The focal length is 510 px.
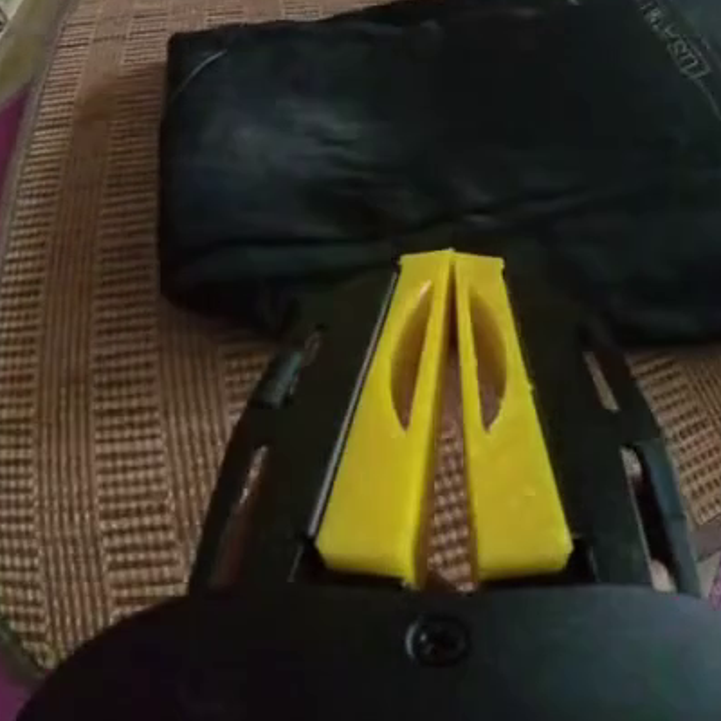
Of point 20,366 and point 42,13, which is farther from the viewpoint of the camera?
point 42,13

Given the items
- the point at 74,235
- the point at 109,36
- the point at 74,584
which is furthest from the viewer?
the point at 109,36

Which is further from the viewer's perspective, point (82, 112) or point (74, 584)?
point (82, 112)

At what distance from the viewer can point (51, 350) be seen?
270 mm

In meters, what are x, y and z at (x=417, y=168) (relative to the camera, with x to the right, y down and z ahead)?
(0.032, -0.114, 0.288)

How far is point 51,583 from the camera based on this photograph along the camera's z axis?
0.223 m

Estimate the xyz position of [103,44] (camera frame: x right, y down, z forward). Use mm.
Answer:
(-245, -264, 372)

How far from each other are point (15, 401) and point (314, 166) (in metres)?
0.221

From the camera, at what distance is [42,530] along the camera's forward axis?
232 mm

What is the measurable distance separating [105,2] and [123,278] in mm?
337

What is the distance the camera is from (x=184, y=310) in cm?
28.2

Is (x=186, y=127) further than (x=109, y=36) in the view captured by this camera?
No

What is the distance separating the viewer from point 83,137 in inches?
13.07

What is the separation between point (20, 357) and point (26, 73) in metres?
0.298

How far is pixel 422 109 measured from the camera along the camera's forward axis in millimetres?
303

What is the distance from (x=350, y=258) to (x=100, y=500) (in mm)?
179

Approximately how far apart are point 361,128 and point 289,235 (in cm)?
9.4

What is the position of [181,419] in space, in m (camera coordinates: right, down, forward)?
(-0.092, 0.032, 0.259)

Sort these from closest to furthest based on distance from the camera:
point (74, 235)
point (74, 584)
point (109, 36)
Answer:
point (74, 584)
point (74, 235)
point (109, 36)

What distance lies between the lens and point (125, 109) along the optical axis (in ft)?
1.124

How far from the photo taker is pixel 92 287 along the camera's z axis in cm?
28.7

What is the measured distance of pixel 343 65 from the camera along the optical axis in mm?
327

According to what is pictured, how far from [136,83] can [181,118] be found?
99mm
